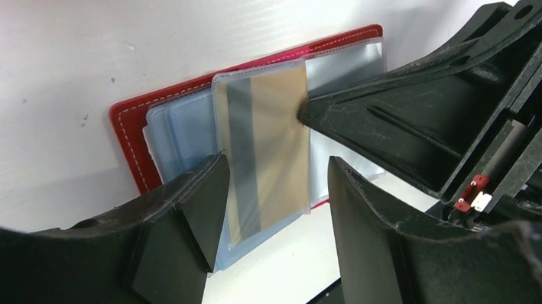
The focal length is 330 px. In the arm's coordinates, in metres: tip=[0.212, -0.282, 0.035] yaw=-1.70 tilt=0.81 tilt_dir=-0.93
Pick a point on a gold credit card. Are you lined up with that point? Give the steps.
Gold credit card: at (271, 143)
Where the gripper would land if it went straight down: (249, 144)
Gap right in the image ≈ 0.014 m
Gap up in the image ≈ -0.004 m
Image right, in the arm's axes = (cos(yaw), sin(yaw)) = (cos(-1.70), sin(-1.70)) = (-0.129, -0.992)
Image up, in the arm's axes = (-sin(yaw), cos(yaw)) = (0.992, -0.129)
Move = gap right * image right + gap up * image up = 0.014 * (-0.129, -0.992) + (-0.004) * (0.992, -0.129) = (-0.006, -0.013) m
New position = tip + move = (0.212, -0.282) + (-0.006, -0.013) = (0.206, -0.295) m
Distance to move = sqrt((-0.006)^2 + (-0.013)^2) = 0.014 m
Lined up (within 0.02 m)? 0.014 < 0.02, so yes
